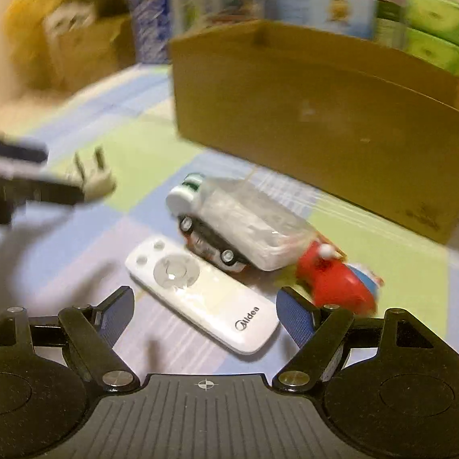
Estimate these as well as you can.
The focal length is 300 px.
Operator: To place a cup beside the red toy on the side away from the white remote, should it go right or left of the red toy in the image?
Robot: Right
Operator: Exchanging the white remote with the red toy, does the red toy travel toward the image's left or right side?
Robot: Left
